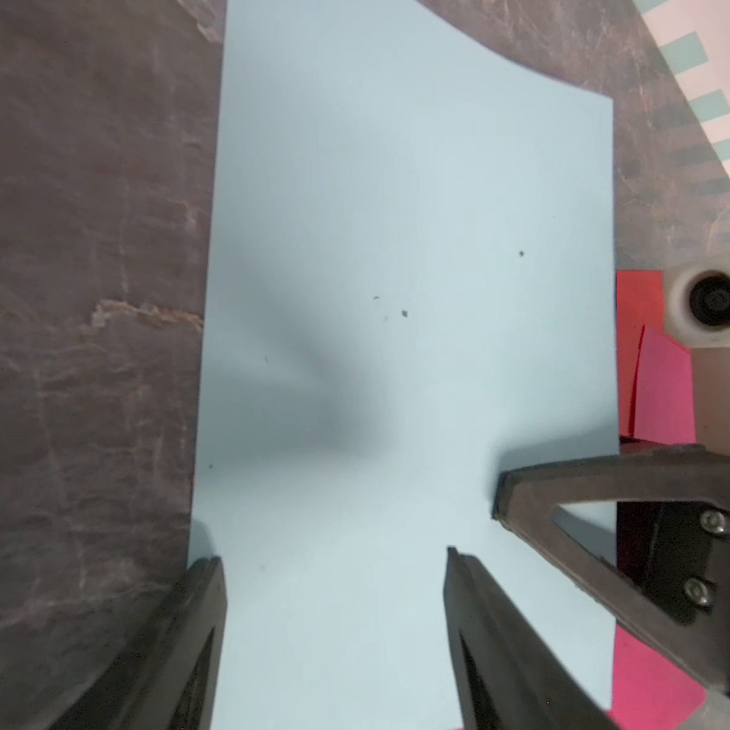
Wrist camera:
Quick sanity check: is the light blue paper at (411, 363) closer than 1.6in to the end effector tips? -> No.
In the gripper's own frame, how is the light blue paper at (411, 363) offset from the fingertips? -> Right by 1.0in, up by 1.1in, forward by 1.9in.
